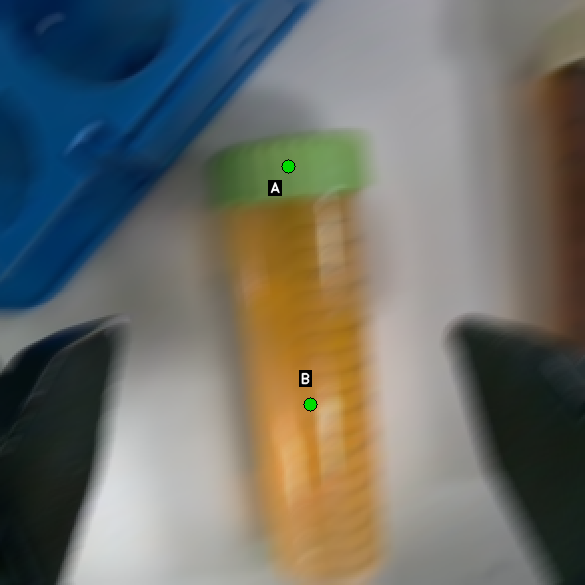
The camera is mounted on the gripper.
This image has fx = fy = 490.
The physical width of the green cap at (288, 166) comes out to 0.013 m.
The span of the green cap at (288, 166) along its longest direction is 0.035 m.
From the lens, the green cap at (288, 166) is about 0.102 m away.
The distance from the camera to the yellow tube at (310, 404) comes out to 0.112 m.
